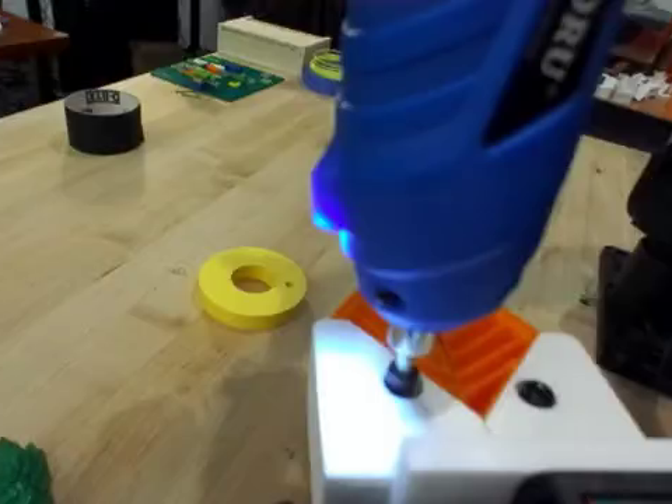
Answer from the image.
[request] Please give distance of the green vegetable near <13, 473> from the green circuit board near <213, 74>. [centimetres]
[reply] 73.4 centimeters
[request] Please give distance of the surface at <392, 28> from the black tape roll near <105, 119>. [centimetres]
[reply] 53.7 centimeters
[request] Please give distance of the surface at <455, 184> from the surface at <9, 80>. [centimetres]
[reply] 362.1 centimeters
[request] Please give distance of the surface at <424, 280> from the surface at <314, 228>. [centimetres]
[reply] 40.4 centimeters
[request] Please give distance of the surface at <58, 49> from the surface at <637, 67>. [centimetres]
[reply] 178.3 centimeters
